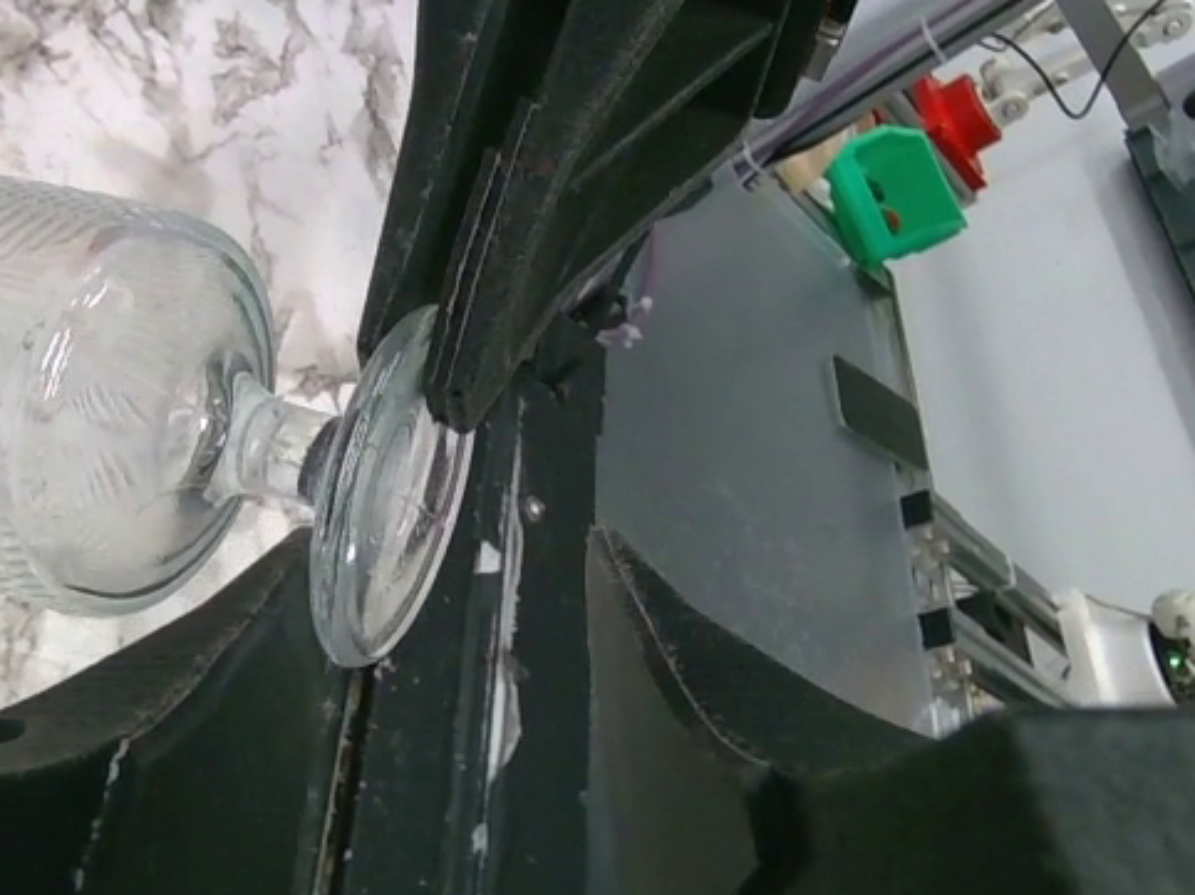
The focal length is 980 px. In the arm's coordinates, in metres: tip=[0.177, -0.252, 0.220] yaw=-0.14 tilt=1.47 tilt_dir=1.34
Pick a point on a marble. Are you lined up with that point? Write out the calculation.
Marble: pixel (30, 1)
Going straight down, the gripper lands at: (434, 564)
Gap right in the picture ≈ -0.067 m
Gap up in the picture ≈ 0.292 m
Picture right, in the arm's axes = (cos(yaw), sin(yaw)) = (cos(-0.14), sin(-0.14)) = (0.990, -0.140)
Picture up, in the arm's axes = (-sin(yaw), cos(yaw)) = (0.140, 0.990)
Move = gap right × picture right + gap up × picture up = -0.067 × (0.990, -0.140) + 0.292 × (0.140, 0.990) = (-0.025, 0.298) m
New position = tip + move = (0.177, -0.252) + (-0.025, 0.298) = (0.152, 0.046) m
Length of the move = √((-0.025)² + 0.298²) = 0.299 m
Lined up (within 0.02 m)? 0.299 ≥ 0.02, so no
